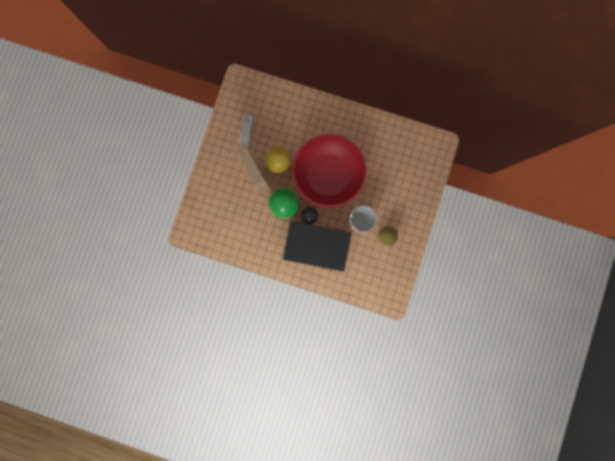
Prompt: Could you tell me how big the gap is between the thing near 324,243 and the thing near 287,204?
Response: 0.009 meters

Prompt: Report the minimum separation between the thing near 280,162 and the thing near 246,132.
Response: 0.044 meters

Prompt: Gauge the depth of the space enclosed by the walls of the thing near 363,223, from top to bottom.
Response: 0.055 meters

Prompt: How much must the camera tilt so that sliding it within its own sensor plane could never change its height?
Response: 3 degrees

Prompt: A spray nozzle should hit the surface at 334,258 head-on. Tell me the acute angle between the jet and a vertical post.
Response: 0 degrees

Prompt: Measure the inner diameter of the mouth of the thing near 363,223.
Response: 0.053 meters

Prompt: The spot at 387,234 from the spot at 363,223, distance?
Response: 0.065 meters

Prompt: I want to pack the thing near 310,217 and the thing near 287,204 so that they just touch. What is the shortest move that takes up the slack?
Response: 0.012 meters

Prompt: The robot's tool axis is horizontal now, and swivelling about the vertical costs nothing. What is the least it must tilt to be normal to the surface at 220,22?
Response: 0 degrees

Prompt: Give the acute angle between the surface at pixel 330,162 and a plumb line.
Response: 90 degrees

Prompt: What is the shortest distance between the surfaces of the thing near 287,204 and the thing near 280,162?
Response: 0.037 meters

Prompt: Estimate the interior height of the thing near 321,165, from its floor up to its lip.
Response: 0.042 meters

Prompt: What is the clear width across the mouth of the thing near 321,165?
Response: 0.151 meters

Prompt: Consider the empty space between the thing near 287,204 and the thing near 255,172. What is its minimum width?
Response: 0.013 meters

